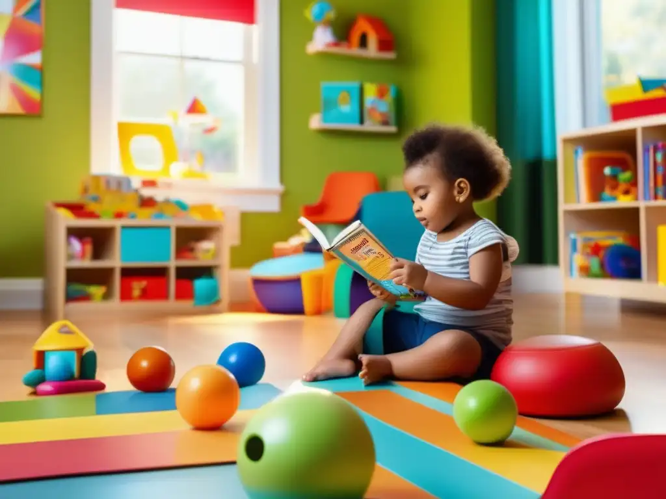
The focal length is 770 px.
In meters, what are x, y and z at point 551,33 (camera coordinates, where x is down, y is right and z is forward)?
(-1.18, 1.19, 4.21)

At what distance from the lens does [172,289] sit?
3.68 metres

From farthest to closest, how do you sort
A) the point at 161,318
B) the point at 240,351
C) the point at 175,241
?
the point at 175,241 → the point at 161,318 → the point at 240,351

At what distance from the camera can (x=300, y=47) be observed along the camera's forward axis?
4.49 metres

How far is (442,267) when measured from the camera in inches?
67.9

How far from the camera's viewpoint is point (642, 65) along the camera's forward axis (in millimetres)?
3963

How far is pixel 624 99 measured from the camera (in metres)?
3.46

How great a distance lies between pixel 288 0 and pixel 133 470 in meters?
3.79

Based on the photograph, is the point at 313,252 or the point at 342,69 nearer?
the point at 313,252

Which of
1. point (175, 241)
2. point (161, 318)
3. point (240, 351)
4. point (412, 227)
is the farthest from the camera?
point (175, 241)

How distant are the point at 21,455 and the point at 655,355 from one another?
170cm

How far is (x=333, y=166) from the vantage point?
15.0 feet

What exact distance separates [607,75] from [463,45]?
2.57ft

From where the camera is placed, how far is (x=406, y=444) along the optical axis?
1.20m

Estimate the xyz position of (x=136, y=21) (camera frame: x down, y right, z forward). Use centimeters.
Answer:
(-123, -105, 416)

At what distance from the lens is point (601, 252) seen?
11.7 feet

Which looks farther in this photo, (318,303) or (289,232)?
(289,232)

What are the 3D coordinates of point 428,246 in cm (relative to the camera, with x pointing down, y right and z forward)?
(-1, 22, 179)

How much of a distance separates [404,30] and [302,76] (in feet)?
2.43

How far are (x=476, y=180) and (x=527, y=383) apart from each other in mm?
482

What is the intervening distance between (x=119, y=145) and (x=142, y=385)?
103 inches

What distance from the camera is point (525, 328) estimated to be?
8.97 feet

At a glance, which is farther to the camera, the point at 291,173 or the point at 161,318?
the point at 291,173
